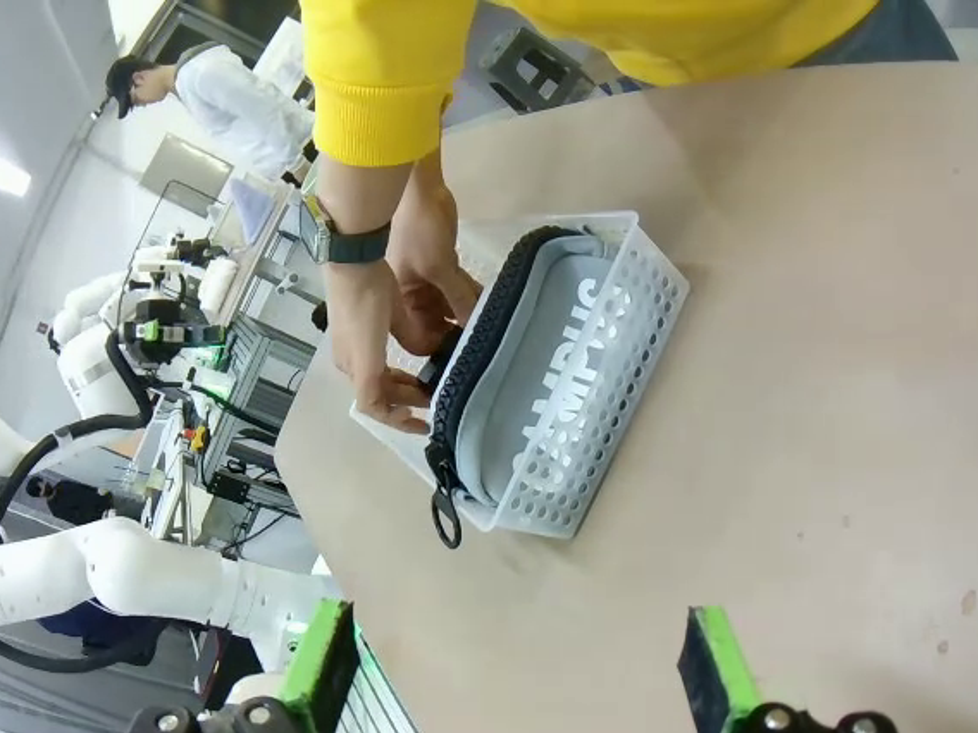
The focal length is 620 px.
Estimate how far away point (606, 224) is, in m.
0.38
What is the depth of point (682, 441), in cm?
36.3
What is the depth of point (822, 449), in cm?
28.7
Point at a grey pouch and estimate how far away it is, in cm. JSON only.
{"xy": [493, 382], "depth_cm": 39.2}
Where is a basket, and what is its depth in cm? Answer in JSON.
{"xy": [608, 351], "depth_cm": 37.5}
